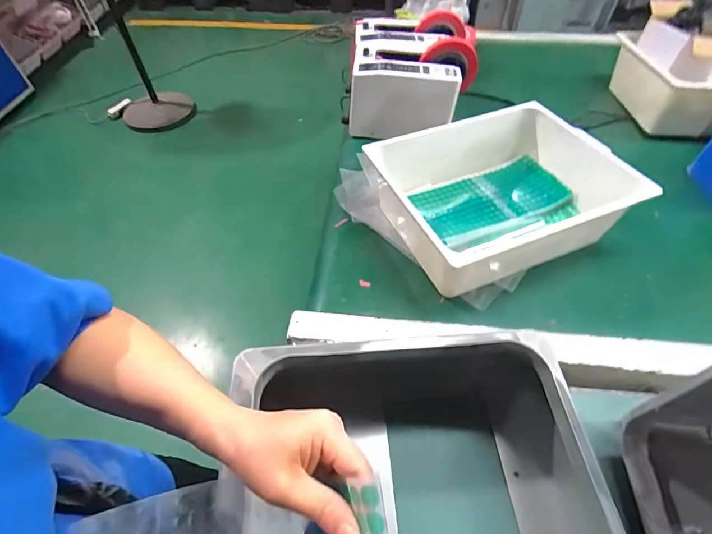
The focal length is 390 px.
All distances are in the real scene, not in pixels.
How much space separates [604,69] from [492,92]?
0.34m

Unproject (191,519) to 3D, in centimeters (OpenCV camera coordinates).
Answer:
(-11.6, 17.7, 27.2)

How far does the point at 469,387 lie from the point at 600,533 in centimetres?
18.2

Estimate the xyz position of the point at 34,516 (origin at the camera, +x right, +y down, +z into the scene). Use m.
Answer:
(-0.193, 0.150, 0.233)

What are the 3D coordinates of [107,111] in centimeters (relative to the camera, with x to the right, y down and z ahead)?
(-143.8, -89.9, 224.3)

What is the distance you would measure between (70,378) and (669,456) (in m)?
0.61

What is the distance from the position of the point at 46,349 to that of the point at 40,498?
0.09 metres

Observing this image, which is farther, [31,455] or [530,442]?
[530,442]

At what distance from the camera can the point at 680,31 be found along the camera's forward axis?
0.83 meters

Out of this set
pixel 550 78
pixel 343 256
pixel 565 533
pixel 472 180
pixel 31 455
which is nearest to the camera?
pixel 31 455

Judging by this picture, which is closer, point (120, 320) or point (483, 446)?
point (120, 320)

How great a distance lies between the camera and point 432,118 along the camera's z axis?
791mm

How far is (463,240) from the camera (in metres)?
0.64

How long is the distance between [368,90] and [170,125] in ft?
6.55

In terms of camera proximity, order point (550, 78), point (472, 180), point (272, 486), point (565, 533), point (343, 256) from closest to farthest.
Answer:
point (272, 486), point (565, 533), point (343, 256), point (472, 180), point (550, 78)

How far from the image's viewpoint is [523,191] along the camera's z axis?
0.70 metres

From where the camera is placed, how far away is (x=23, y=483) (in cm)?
23.5

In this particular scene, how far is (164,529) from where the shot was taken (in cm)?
26.0

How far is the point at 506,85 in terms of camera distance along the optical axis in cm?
106.7

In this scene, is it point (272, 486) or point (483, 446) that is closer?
point (272, 486)

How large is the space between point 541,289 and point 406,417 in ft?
0.94

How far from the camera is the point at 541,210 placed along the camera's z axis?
0.69 m

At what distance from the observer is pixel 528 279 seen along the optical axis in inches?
23.70
